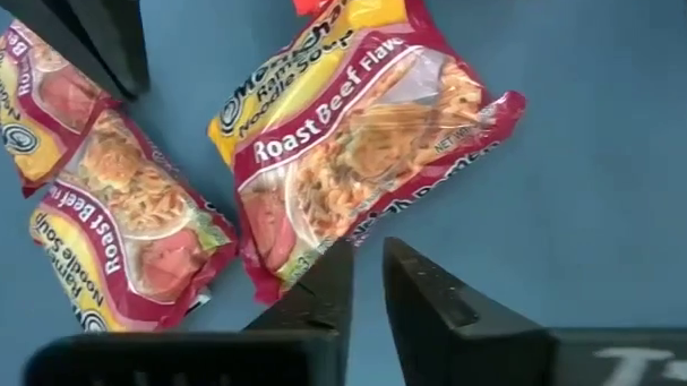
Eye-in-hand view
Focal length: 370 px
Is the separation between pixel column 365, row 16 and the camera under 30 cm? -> Yes
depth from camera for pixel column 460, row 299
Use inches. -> Roughly 2.7 in.
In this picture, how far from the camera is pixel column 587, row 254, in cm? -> Around 15.5 cm.
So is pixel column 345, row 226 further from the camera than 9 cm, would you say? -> Yes
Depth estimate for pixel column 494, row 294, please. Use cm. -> Roughly 16.7 cm.
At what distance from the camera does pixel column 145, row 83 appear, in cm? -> It's roughly 14.1 cm from the lens.
